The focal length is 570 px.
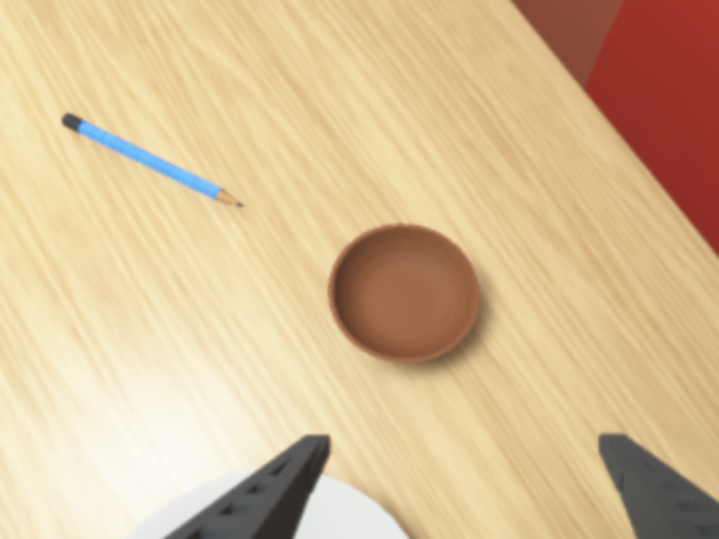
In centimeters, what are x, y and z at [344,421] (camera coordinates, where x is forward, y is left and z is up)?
(34.7, 0.8, -9.2)

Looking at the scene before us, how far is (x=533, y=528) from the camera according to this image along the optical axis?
0.32 metres

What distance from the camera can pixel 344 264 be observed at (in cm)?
36.9

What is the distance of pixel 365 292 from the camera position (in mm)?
377

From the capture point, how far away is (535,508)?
0.32 m

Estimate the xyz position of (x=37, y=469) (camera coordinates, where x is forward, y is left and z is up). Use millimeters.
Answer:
(342, 171, -110)

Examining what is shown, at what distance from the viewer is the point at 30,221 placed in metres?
0.41

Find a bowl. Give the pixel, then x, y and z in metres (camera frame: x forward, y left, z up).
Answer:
(403, 294), at (0.376, -0.030, -0.017)

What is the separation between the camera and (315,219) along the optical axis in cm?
40.4

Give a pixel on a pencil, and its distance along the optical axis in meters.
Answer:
[149,160], 0.413 meters

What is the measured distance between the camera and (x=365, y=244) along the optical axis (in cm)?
37.5

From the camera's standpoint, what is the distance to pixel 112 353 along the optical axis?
36.9 cm
